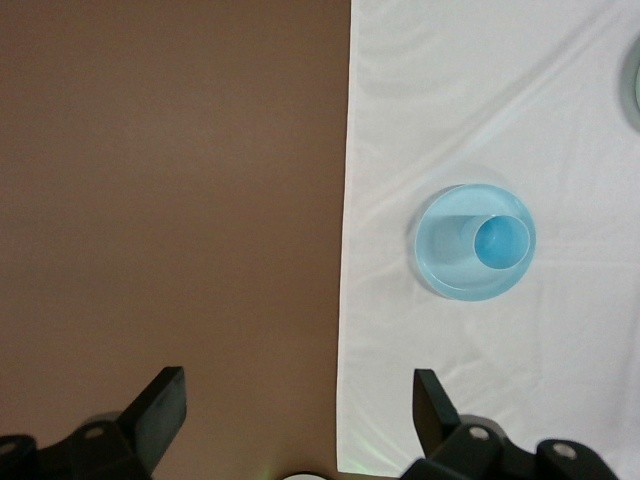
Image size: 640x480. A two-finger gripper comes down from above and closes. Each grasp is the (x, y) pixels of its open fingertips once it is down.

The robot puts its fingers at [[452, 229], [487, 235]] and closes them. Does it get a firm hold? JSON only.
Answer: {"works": true}

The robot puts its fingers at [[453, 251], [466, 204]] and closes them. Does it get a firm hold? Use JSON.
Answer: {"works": false, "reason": "slips"}

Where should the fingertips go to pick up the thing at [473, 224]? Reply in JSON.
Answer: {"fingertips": [[459, 232], [480, 234]]}

